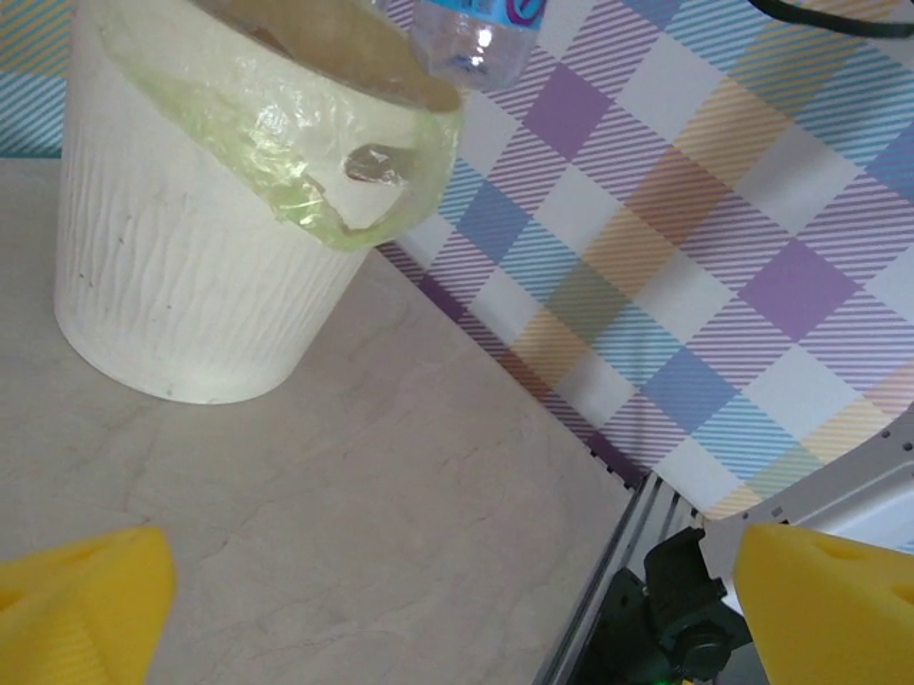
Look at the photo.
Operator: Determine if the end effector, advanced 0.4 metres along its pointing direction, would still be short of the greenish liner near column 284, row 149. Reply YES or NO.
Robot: NO
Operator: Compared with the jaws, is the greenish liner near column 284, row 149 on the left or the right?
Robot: left
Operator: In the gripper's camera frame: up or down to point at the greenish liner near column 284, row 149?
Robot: up
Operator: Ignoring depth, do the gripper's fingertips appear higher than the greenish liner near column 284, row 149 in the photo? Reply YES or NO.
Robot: NO
